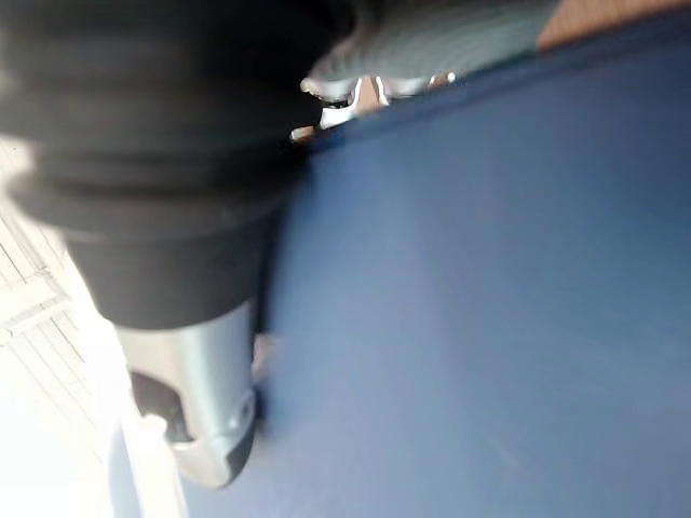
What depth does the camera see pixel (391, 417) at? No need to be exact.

Approximately 0.11 meters.

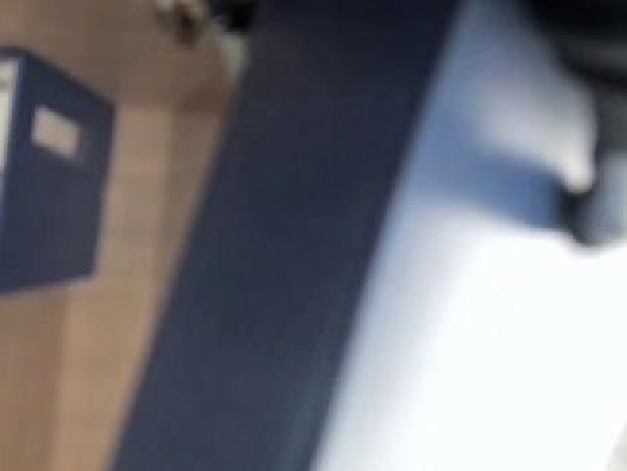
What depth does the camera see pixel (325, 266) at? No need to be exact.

Approximately 0.07 meters.

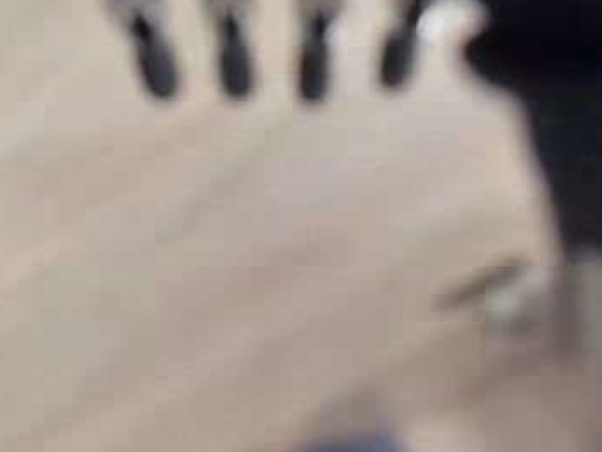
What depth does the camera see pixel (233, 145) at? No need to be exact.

Approximately 0.30 meters.

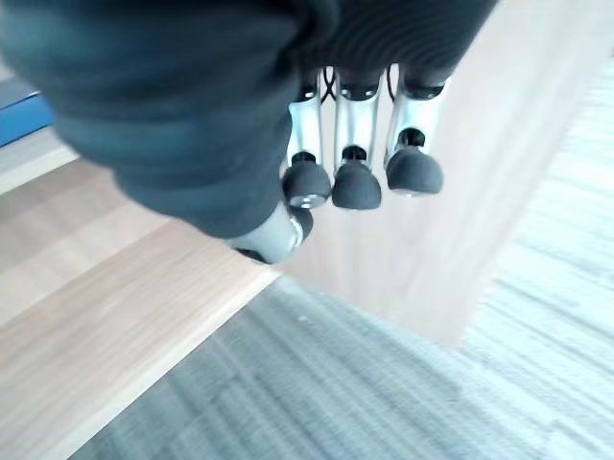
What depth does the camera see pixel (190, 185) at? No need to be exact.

Approximately 0.07 meters.

